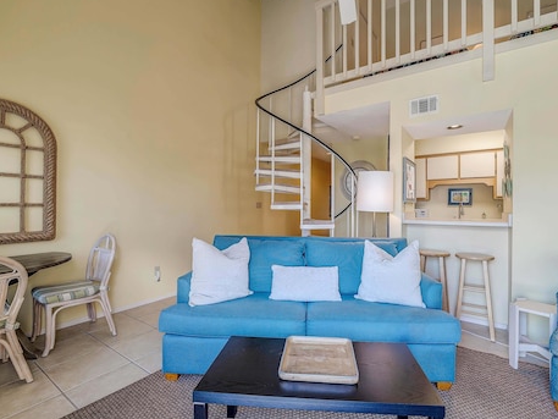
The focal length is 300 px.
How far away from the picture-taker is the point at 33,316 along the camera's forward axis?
2.80m

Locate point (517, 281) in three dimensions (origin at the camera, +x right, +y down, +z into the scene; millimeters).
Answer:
(2159, 649, 2550)

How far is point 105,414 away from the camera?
5.97ft

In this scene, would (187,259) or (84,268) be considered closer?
(84,268)

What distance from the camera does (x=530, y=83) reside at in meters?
2.48

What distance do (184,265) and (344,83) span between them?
125 inches

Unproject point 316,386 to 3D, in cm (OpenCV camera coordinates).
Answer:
(16, 72, 124)

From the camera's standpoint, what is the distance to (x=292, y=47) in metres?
4.92

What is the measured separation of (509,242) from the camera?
2719 mm

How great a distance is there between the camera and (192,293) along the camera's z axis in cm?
234

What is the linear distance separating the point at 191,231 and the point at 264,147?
6.34 ft

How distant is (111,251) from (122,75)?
1.98m

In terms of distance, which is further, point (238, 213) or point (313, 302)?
point (238, 213)

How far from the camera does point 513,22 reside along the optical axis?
8.28 feet

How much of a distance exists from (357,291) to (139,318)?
2318mm

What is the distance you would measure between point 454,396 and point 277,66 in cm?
498

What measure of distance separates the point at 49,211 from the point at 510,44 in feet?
14.8

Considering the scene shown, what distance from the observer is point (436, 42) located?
4784 millimetres

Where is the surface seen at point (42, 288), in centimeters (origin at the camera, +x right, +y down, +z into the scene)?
(-193, 65, 270)

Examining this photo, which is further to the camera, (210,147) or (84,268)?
(210,147)

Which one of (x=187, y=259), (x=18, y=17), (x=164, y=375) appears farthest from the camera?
(x=187, y=259)

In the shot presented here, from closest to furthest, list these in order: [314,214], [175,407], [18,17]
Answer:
1. [175,407]
2. [18,17]
3. [314,214]

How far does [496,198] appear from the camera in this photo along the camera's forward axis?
15.5 feet
